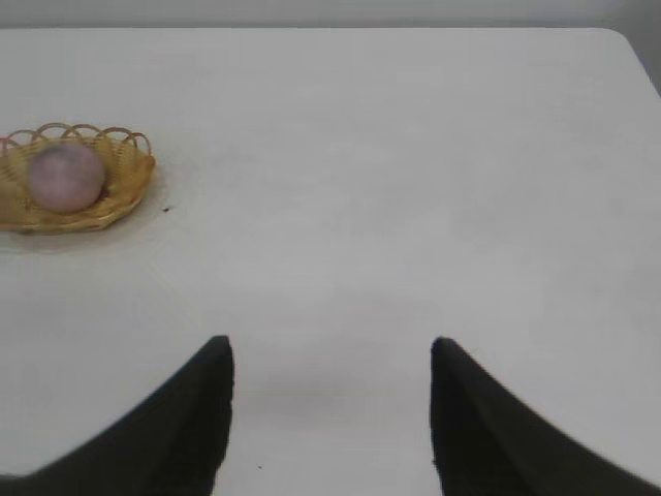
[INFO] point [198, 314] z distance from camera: 39.1 centimetres.
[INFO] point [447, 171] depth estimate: 49.0 centimetres.
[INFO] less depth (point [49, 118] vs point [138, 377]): Point [138, 377].
